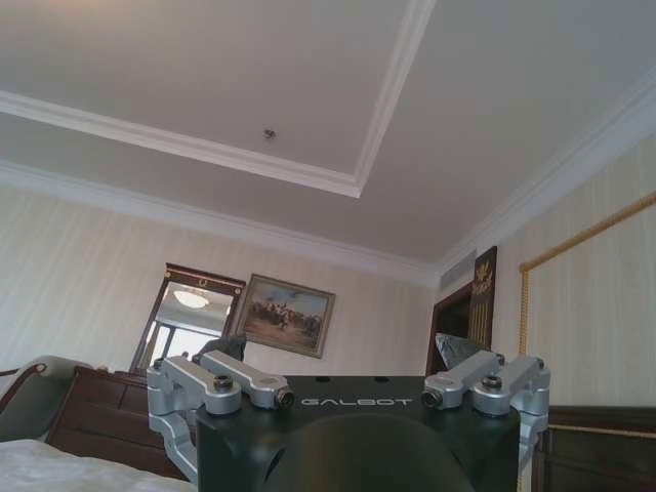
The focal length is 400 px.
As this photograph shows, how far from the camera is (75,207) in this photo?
3.78m

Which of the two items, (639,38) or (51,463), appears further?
(639,38)

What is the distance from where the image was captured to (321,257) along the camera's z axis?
3866 millimetres

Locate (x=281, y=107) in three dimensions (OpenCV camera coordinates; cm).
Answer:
(-26.3, -87.3, 248.1)

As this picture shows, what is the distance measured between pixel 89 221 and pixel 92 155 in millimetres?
739

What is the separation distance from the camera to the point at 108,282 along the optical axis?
3.58 meters

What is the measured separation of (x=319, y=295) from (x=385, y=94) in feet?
6.70

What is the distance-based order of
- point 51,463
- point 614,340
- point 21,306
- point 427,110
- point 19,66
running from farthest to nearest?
1. point 21,306
2. point 19,66
3. point 427,110
4. point 614,340
5. point 51,463

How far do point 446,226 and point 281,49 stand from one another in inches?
72.05

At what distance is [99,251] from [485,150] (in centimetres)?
333.5

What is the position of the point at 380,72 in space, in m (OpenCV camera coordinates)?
(0.296, -0.913, 2.077)

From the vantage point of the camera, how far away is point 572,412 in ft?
5.15

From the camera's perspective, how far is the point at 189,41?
84.55 inches

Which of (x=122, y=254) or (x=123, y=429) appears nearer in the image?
(x=123, y=429)

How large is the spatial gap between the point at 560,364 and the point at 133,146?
3091 millimetres

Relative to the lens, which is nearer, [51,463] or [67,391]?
[51,463]

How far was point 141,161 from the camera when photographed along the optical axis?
3.23 metres

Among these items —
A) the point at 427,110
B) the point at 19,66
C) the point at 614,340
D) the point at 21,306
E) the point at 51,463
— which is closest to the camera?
the point at 51,463

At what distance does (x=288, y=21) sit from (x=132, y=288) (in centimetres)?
269.4

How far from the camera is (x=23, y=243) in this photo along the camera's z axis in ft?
11.84

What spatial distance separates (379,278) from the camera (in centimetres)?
385.2

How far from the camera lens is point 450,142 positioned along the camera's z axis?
229.4 cm

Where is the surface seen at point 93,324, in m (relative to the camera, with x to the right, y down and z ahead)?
(-1.984, 0.661, 3.432)
